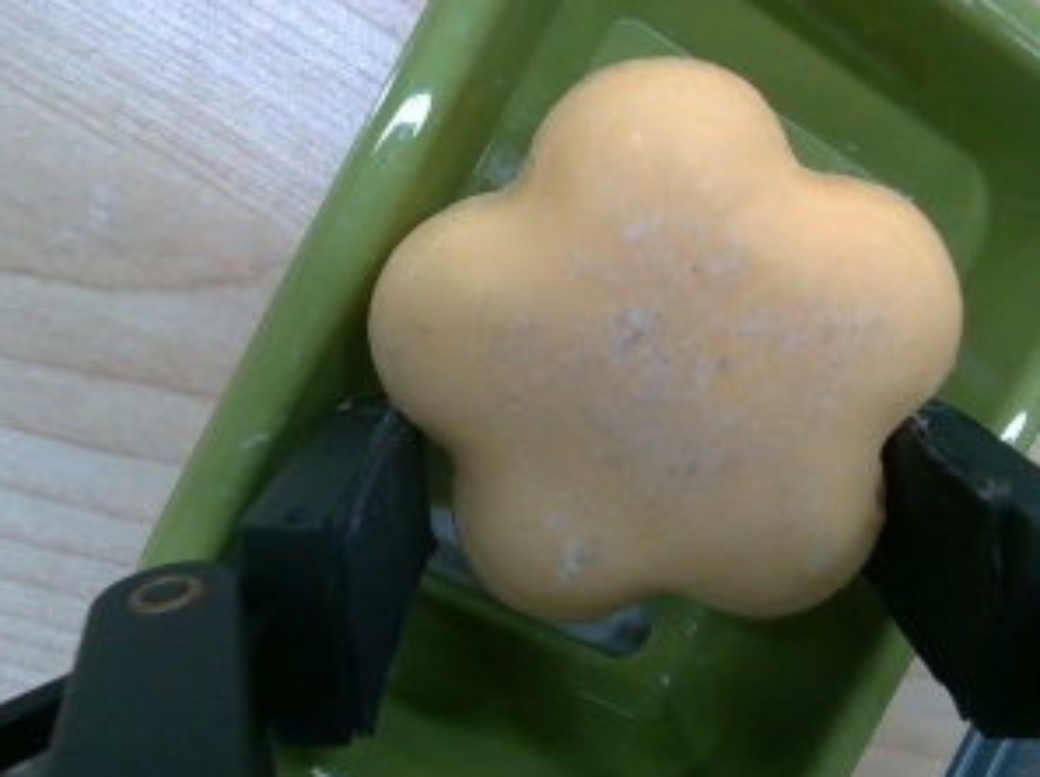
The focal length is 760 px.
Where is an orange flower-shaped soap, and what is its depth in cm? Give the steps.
Position in the image: (667, 320)
Edge pixels: (467, 552), (877, 186)
Size in pixels = √((877 − 467)² + (552 − 186)²) = 550 px
True size ≈ 5.5 cm
Depth = focal length × true size / size in pixels = 760 × 5.5 / 550 = 7.6 cm
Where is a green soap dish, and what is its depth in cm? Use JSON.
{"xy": [551, 740], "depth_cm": 11.6}
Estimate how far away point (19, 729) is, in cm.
6.0
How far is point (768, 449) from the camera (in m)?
0.075
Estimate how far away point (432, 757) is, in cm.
9.8
